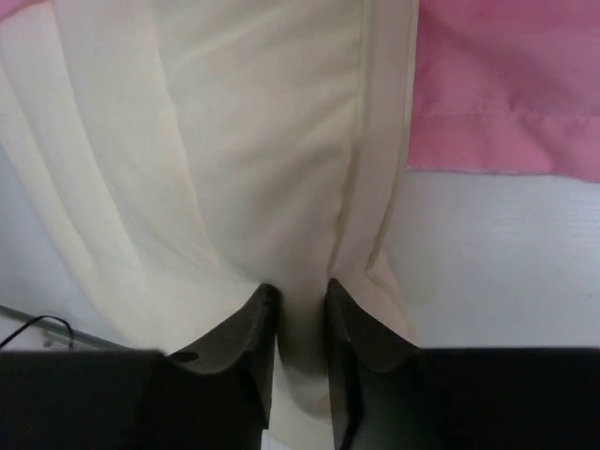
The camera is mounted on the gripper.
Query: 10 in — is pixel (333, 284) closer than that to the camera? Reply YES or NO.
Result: YES
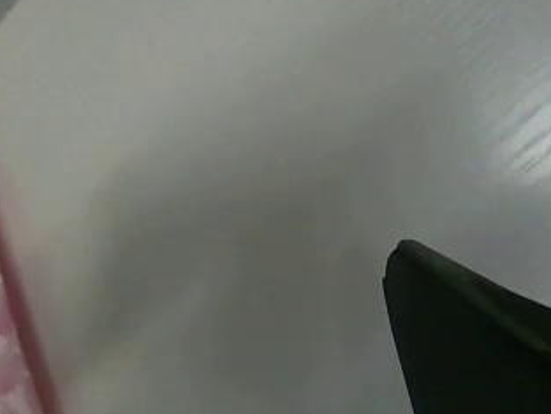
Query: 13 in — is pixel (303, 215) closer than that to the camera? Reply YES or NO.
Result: YES
